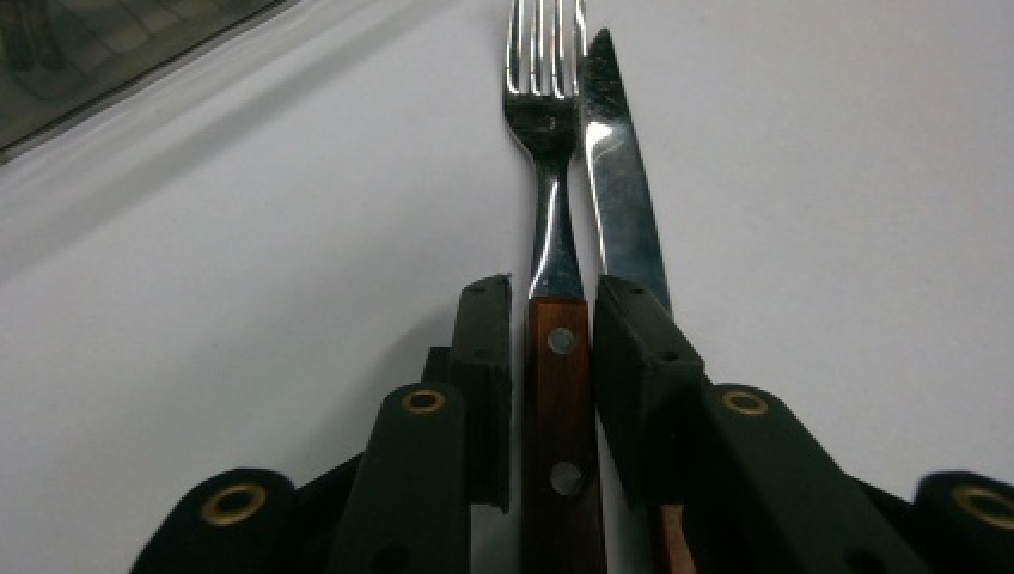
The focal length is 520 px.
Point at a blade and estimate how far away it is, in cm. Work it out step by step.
Pixel: (620, 197)
Endpoints: (591, 178), (643, 168)
Size in pixels = sqrt((643 - 591)^2 + (178 - 168)^2) = 53 px
Physical size ≈ 1.4 cm
Depth = focal length * physical size / size in pixels = 520 * 1.4 / 53 = 13.7 cm
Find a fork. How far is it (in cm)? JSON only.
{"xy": [560, 491], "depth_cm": 8.4}
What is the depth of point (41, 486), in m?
0.10
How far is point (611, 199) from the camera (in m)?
0.13
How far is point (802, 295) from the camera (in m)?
0.13
